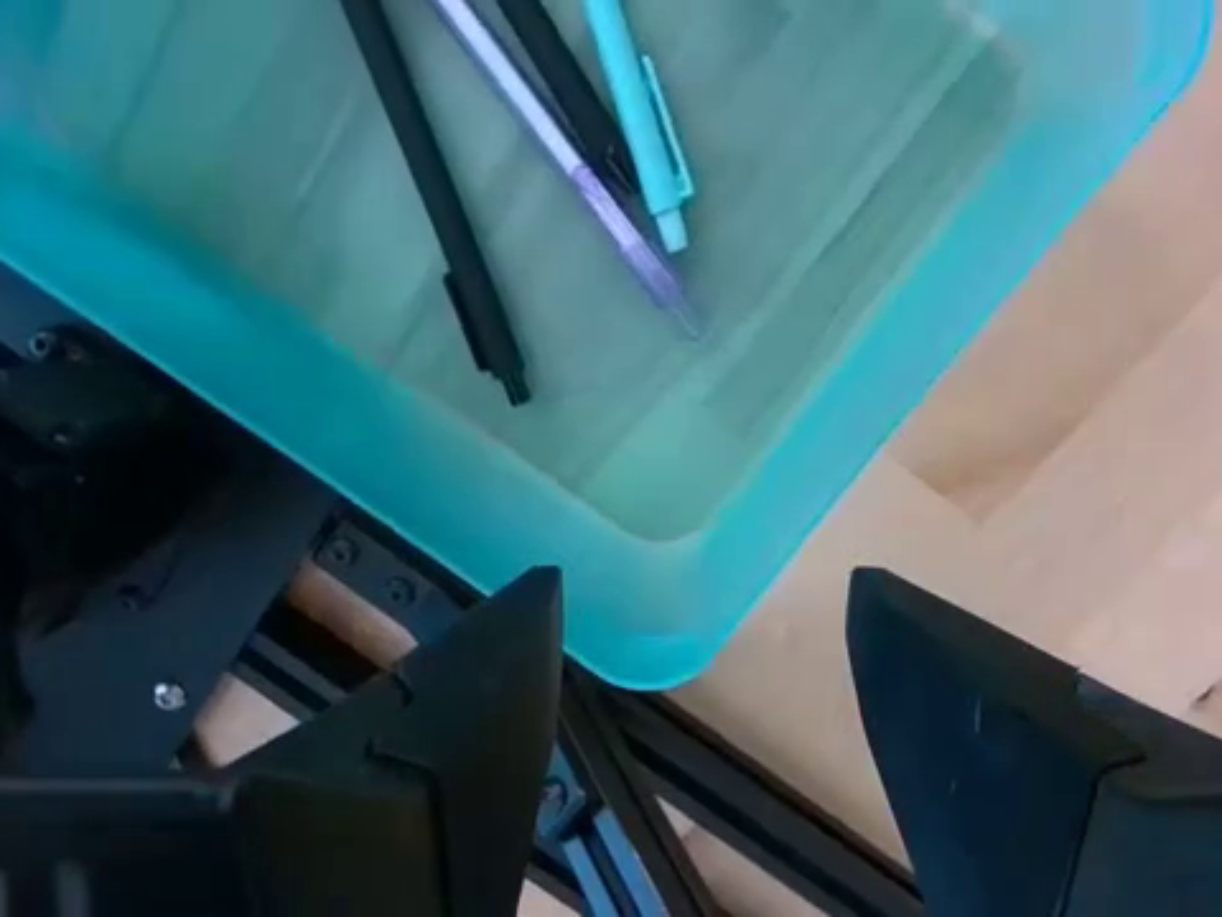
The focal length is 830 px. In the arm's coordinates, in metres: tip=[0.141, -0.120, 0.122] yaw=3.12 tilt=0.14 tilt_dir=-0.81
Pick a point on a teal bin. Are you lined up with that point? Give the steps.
Teal bin: at (143, 141)
Going straight down, the gripper lands at: (728, 414)
Offset right in the image ≈ -0.172 m
Offset up in the image ≈ 0.079 m
Image right, in the arm's axes = (cos(yaw), sin(yaw)) = (cos(3.12), sin(3.12)) = (-1.000, 0.022)
Image up, in the arm's axes = (-sin(yaw), cos(yaw)) = (-0.022, -1.000)
Move = offset right × image right + offset up × image up = -0.172 × (-1.000, 0.022) + 0.079 × (-0.022, -1.000) = (0.170, -0.083) m
Target = tip + move = (0.141, -0.120) + (0.170, -0.083) = (0.311, -0.203) m
Length of the move = √(0.170² + (-0.083)²) = 0.189 m
Lined up (within 0.02 m)? 0.189 ≥ 0.02, so no
